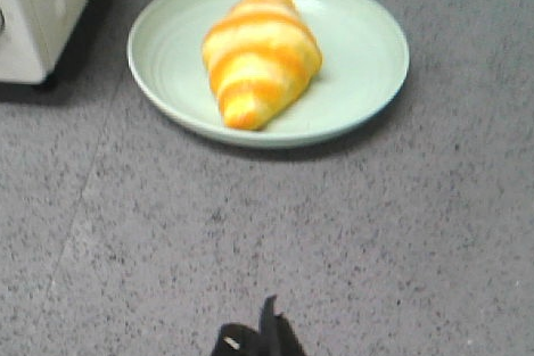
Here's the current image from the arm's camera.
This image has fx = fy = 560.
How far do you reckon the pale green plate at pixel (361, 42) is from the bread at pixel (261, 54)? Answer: 10.4 cm.
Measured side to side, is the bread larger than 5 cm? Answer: Yes.
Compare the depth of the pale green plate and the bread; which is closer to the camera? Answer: The bread.
